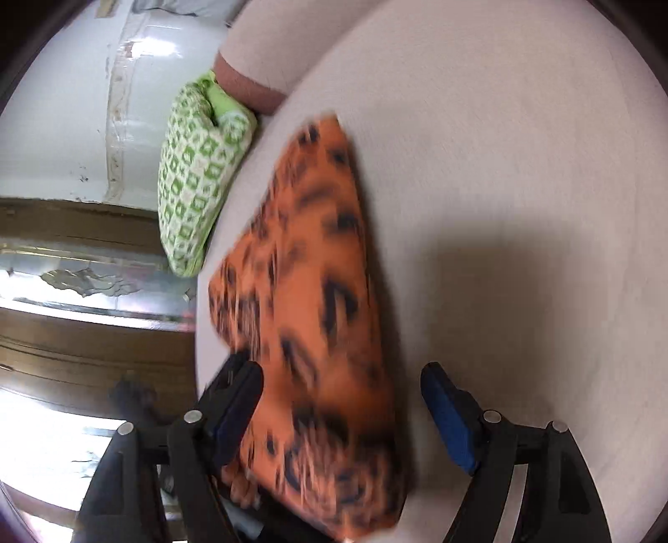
measured depth of the surface at (184,262): 0.642 metres
measured depth of the surface at (329,217): 0.141 metres
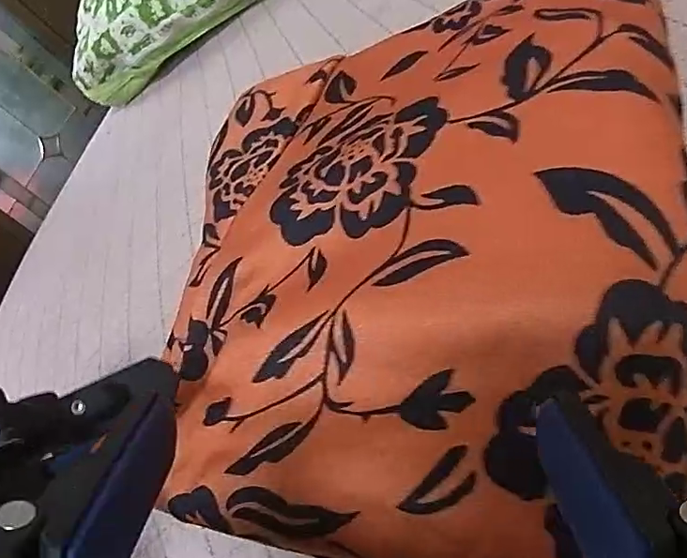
measured depth of the surface at (103,225): 0.508 metres
measured depth of the surface at (90,529): 0.075 metres
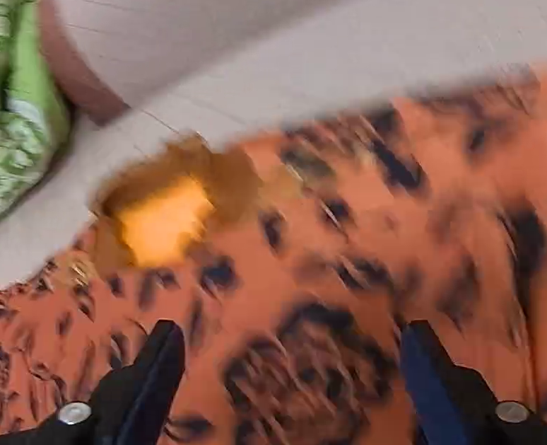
measured depth of the surface at (245,33): 0.442 metres
measured depth of the surface at (296,12): 0.421 metres
